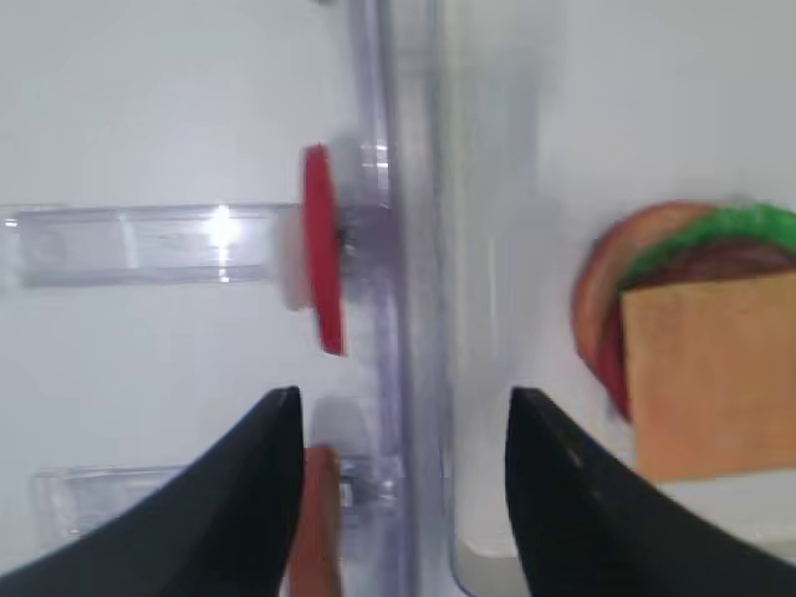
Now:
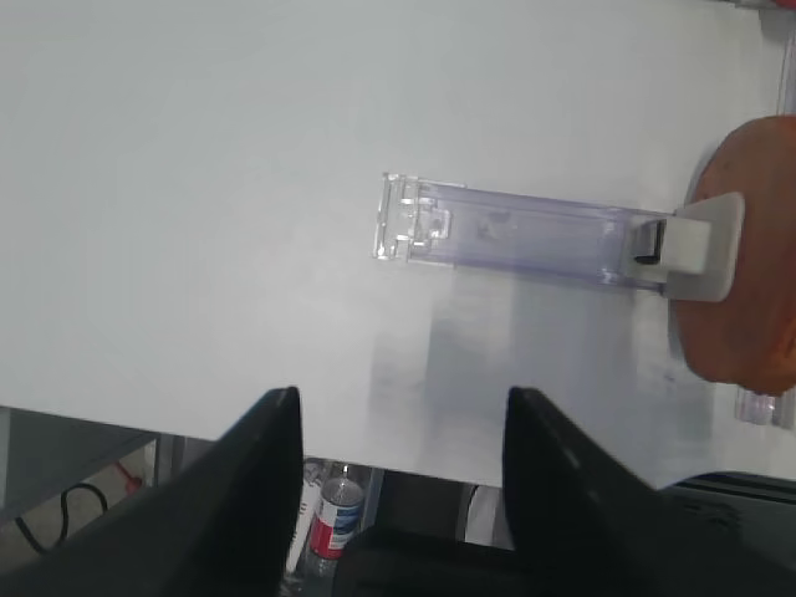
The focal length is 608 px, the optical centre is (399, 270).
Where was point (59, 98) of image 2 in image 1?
out of view
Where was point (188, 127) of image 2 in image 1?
out of view
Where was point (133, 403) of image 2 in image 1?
out of view
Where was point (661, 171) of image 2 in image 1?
hidden
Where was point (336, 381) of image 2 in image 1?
out of view
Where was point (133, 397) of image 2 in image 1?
out of view
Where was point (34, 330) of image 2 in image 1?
out of view
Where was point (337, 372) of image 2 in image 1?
out of view
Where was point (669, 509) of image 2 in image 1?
on the gripper
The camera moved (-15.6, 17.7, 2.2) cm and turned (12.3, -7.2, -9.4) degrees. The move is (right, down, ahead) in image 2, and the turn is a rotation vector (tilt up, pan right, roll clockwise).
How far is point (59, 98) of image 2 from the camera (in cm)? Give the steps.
In image 1: out of view, so can't triangulate
Depth ~ 28.7 cm
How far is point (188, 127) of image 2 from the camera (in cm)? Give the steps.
In image 1: out of view, so can't triangulate
Depth ~ 28.3 cm
